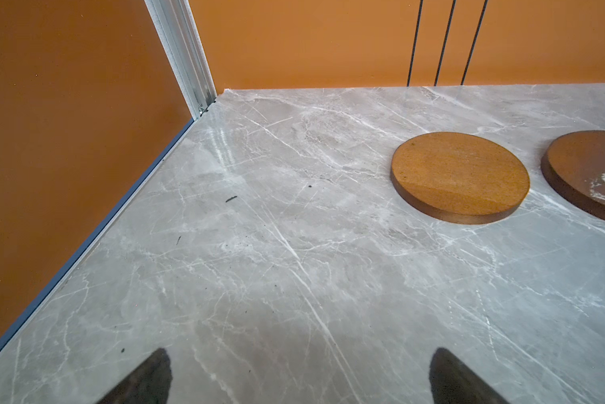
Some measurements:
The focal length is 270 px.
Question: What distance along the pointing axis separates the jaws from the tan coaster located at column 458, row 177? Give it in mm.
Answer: roughly 158 millimetres

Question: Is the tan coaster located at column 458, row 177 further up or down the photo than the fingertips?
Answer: up

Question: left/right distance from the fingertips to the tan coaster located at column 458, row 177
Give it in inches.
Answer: 5.5 inches right

